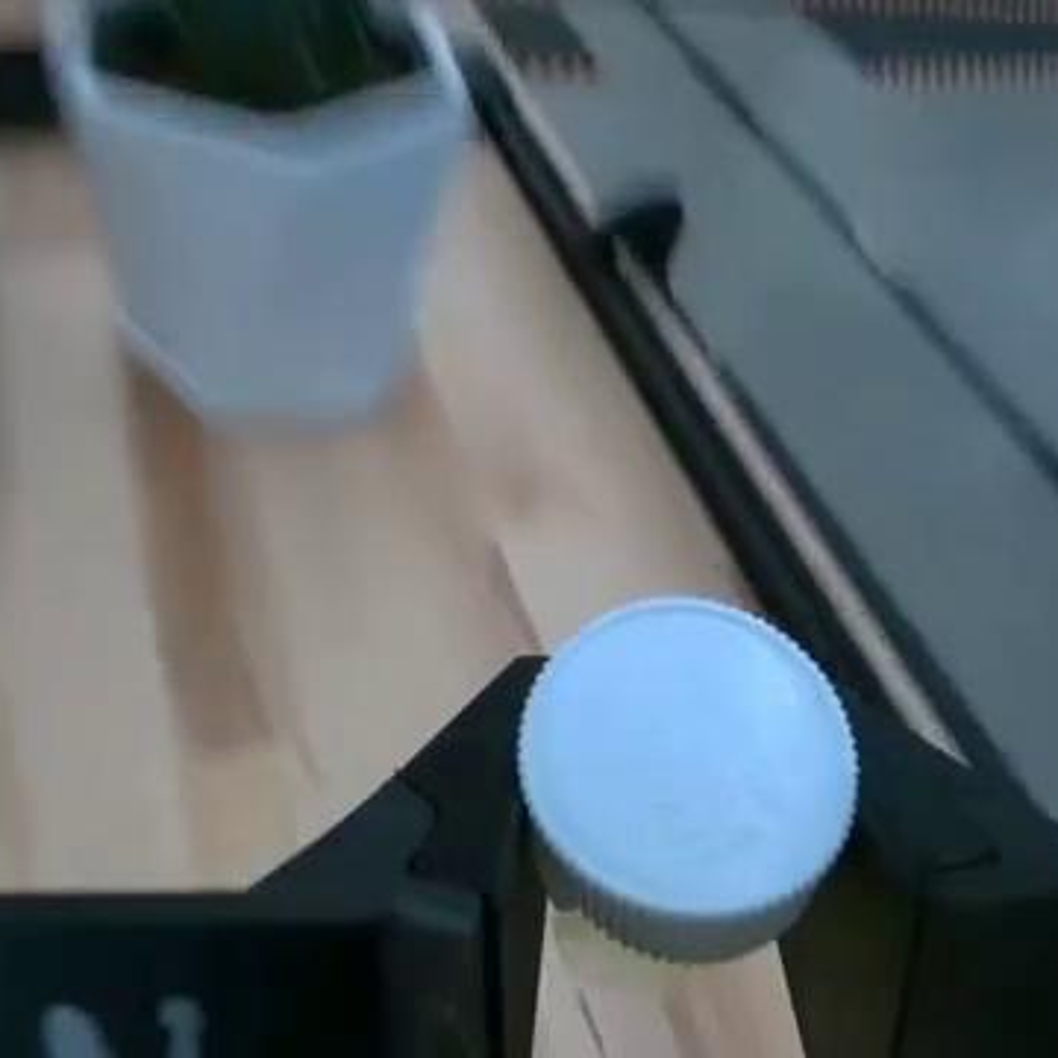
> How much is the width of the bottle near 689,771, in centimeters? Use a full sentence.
The span of the bottle near 689,771 from edge to edge is 2.5 cm.
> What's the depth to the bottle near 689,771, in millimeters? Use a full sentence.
The z-distance from the camera to the bottle near 689,771 is 69 mm.
